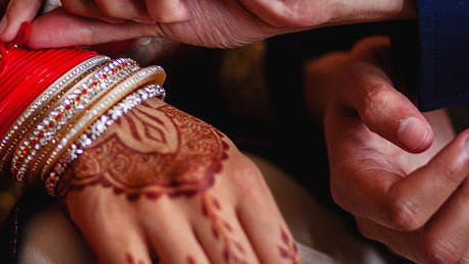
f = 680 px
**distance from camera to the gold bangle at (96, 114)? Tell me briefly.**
263mm, roughly.

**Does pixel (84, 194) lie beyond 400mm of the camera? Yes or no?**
No

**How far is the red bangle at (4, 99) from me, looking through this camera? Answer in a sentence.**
It's roughly 276mm from the lens.

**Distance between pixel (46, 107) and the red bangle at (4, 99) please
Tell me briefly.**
Around 20mm.

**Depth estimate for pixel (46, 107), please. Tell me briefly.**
267mm.

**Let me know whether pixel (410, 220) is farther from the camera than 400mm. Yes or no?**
No

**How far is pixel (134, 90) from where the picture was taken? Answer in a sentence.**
I'd say 277mm.

